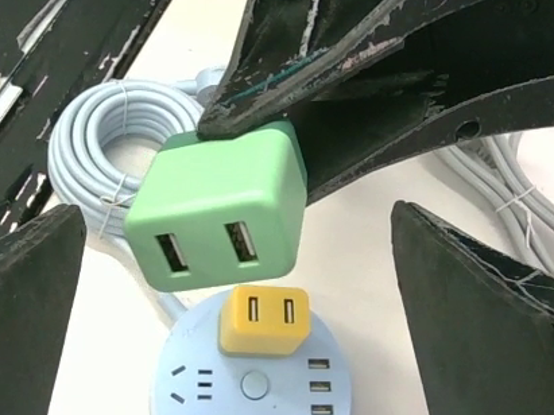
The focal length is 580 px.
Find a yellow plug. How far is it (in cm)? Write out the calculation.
Position in the image: (266, 315)
Endpoints: (221, 319), (309, 322)
Size in pixels = sqrt((309 - 221)^2 + (322 - 319)^2) = 88 px
Physical size ≈ 4.4 cm
Depth = focal length * physical size / size in pixels = 580 * 4.4 / 88 = 29.0 cm
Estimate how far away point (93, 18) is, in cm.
45.1
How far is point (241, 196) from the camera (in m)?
0.13
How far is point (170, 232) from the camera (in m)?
0.14
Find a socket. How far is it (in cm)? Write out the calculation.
Position in the image: (250, 410)
Endpoints: (155, 380), (351, 380)
Size in pixels = 351 - 155 = 196 px
Physical size ≈ 10.7 cm
Depth = focal length * physical size / size in pixels = 580 * 10.7 / 196 = 31.7 cm
